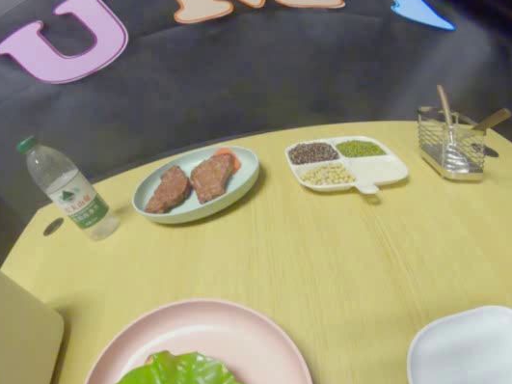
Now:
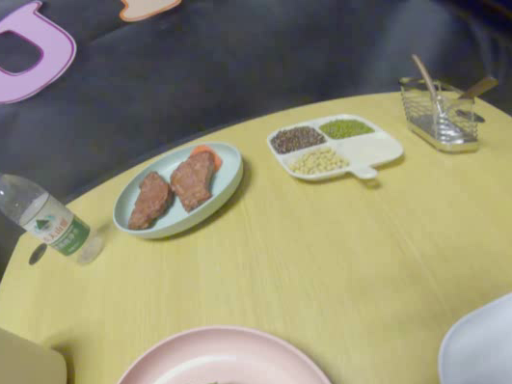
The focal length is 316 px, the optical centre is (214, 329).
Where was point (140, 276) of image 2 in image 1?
[147, 255]
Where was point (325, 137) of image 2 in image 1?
[339, 154]
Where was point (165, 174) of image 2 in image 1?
[186, 169]
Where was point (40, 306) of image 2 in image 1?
[48, 272]
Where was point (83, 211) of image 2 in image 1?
[105, 192]
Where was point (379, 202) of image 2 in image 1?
[377, 216]
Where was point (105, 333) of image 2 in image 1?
[105, 302]
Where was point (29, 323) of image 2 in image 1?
[35, 286]
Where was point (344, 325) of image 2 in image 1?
[323, 315]
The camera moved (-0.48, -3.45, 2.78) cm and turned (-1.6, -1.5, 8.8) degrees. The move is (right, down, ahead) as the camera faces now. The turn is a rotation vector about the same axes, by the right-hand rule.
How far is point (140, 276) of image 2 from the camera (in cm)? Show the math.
Match in image 1: (147, 255)
Lens distortion: too large to triangulate
Estimated depth ≈ 38.2 cm
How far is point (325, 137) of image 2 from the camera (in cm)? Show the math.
Match in image 1: (339, 154)
Lens distortion: too large to triangulate
Estimated depth ≈ 33.6 cm
